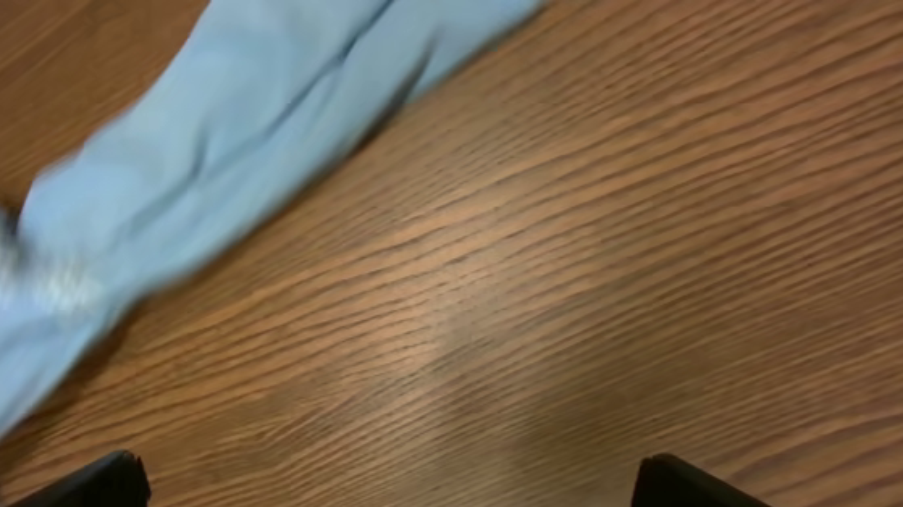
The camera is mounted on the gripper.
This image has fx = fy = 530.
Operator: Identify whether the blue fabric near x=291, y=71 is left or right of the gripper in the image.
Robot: left
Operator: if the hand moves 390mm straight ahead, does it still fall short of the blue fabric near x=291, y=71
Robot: no
